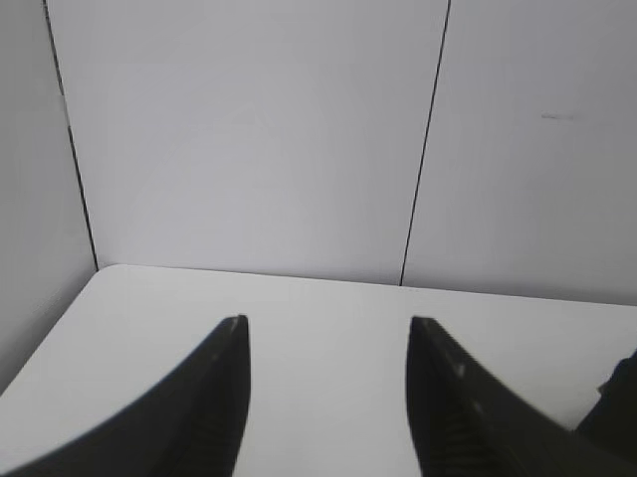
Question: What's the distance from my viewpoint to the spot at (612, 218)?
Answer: 0.584m.

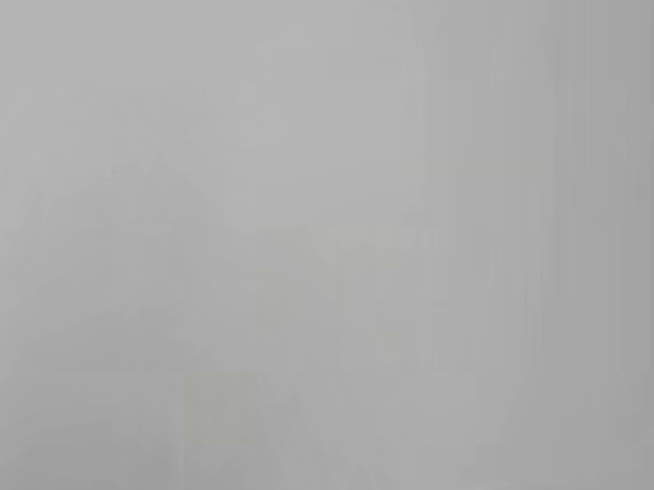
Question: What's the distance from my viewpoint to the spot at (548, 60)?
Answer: 0.454m.

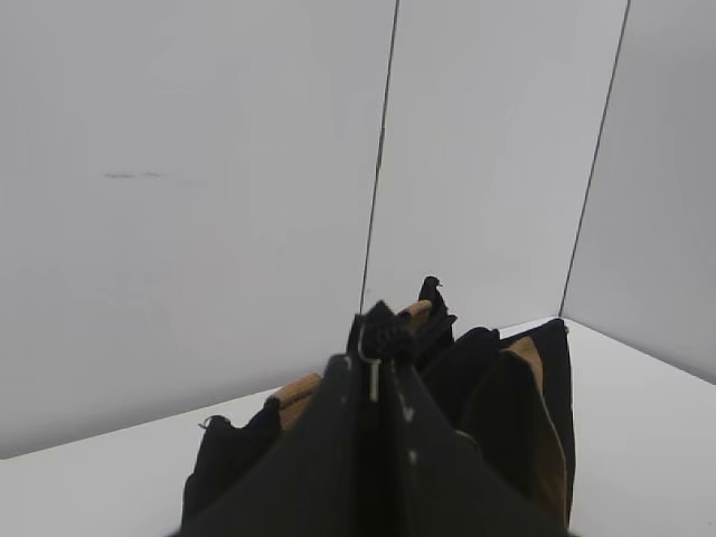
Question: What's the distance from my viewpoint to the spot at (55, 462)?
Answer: 0.464m.

